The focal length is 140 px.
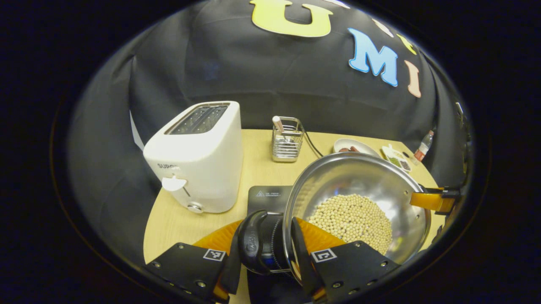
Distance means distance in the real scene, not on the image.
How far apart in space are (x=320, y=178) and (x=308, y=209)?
58 mm

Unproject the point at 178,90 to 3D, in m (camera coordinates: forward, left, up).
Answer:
(0.375, 0.353, 0.279)

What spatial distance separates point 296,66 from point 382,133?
683mm

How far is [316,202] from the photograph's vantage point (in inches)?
7.98

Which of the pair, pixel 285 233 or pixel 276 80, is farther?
pixel 276 80

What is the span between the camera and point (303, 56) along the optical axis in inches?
13.83

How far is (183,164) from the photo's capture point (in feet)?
0.44

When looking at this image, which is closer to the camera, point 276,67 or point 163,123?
point 276,67

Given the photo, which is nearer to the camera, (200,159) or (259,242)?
(259,242)

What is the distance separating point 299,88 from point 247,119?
0.25m

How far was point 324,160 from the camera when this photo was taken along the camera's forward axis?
0.666ft

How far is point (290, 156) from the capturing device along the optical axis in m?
0.38

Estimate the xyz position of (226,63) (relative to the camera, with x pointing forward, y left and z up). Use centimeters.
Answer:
(34.5, 15.1, 35.7)

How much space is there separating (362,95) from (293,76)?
0.35 metres

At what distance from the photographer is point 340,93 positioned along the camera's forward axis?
0.46 m

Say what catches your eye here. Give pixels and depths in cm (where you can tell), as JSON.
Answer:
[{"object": "induction cooktop", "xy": [267, 195], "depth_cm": 23.2}, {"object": "wire utensil rack", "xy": [287, 140]}, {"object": "steel pot", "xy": [334, 182], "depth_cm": 21.8}, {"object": "wooden table", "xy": [169, 223], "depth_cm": 19.1}, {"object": "white toaster", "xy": [195, 158], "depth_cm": 13.5}]

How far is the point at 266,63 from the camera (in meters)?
0.37

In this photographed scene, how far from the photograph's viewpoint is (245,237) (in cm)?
9.1
